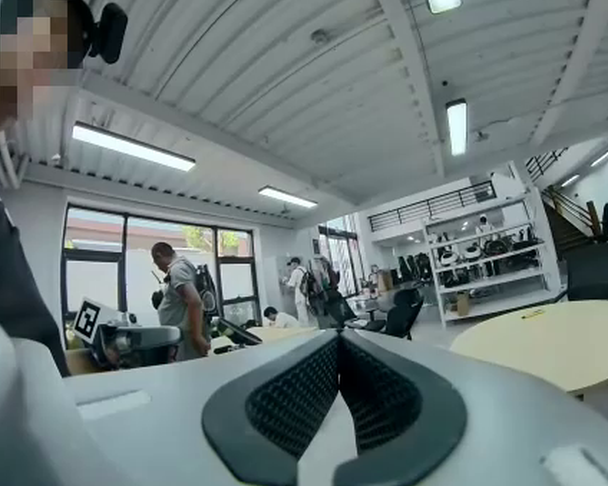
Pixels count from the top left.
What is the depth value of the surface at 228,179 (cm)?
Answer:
approximately 322 cm
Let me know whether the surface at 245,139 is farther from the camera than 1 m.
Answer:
yes
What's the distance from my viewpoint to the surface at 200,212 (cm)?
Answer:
approximately 378 cm
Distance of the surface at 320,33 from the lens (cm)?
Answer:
approximately 113 cm
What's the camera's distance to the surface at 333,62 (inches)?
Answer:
approximately 55 in
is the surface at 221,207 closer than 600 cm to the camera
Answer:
yes
